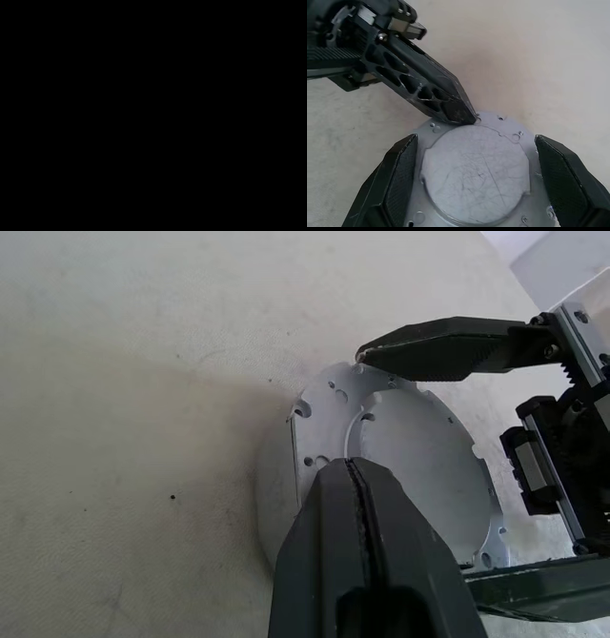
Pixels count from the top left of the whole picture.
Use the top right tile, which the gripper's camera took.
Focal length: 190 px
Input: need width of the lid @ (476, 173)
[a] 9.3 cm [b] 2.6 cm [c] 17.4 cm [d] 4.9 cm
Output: [d]
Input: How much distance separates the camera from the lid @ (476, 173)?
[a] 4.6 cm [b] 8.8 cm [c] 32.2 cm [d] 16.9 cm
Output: [b]
